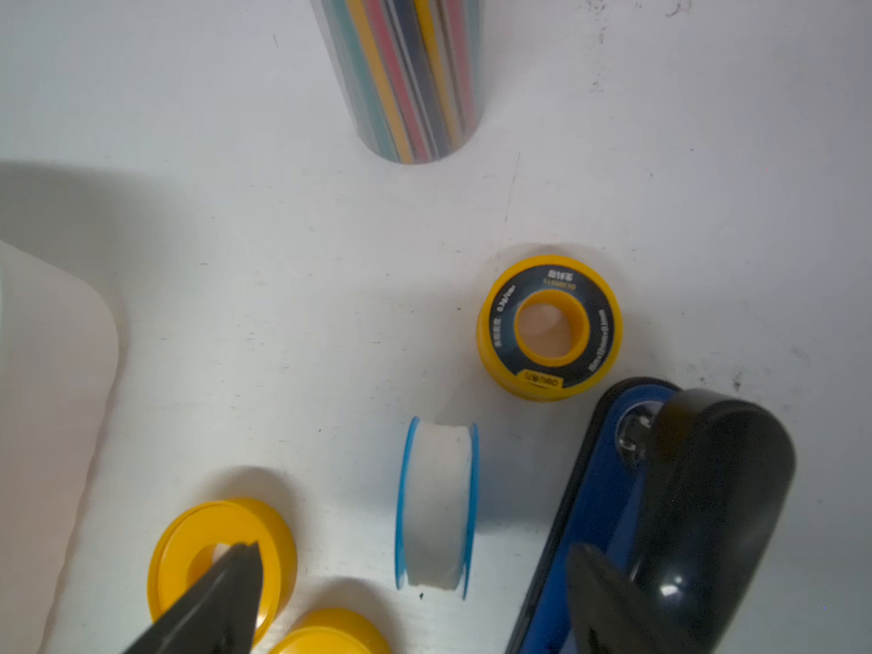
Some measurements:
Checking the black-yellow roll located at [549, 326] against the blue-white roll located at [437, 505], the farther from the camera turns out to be the black-yellow roll.
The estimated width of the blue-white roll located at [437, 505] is 0.024 meters.
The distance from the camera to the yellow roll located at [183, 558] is 0.157 meters.
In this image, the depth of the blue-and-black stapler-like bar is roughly 0.146 meters.
